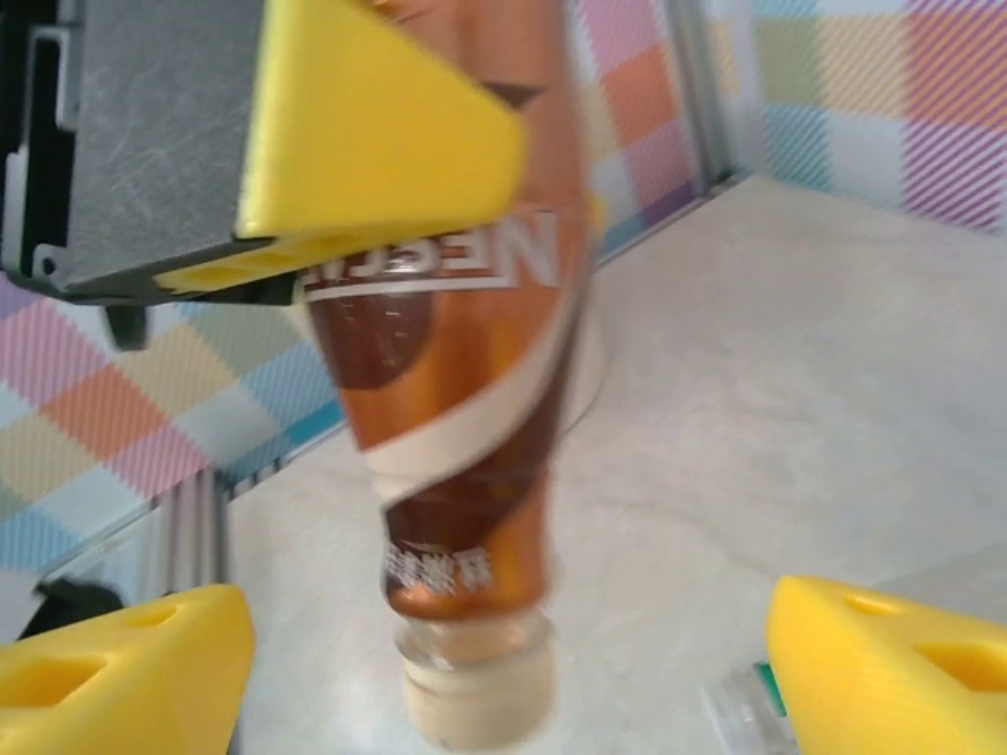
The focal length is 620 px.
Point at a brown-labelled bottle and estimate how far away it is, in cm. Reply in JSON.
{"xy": [446, 331], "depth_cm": 10.1}
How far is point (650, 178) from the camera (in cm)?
78.2
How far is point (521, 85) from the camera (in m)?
0.101
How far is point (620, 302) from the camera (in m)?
0.639
